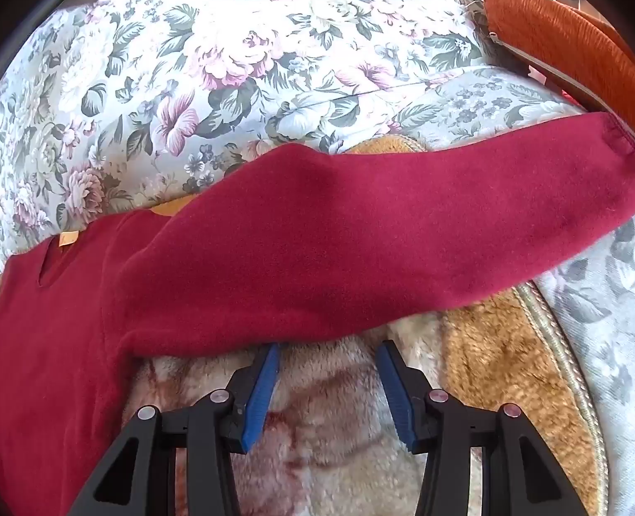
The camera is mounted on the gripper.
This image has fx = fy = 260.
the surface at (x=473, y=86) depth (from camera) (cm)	18.4
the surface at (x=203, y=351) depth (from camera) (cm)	10.8
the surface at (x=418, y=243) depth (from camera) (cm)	12.8
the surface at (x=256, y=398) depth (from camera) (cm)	7.6
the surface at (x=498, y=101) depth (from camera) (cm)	15.8
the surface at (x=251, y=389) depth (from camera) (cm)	7.8
